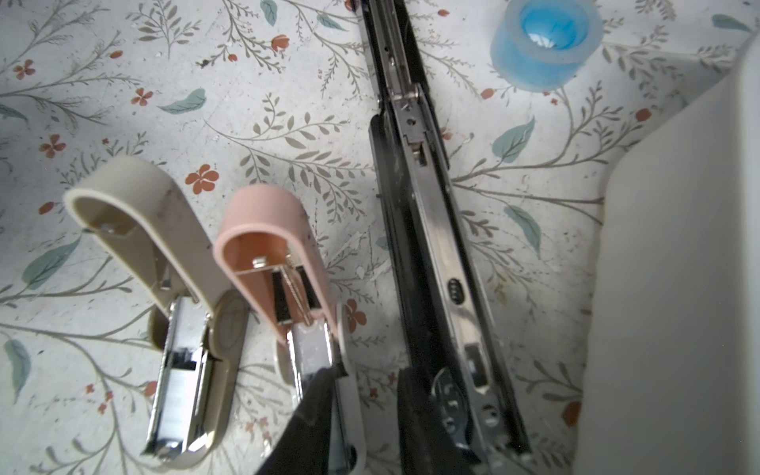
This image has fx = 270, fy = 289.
The beige stapler at <139, 205> is not as close as the pink stapler at <263, 230> to which side edge of the photo, right or left? -> right
Hit the pink stapler at <263, 230> sideways toward the farthest side edge of the frame. Which way is that, right or left? -> right
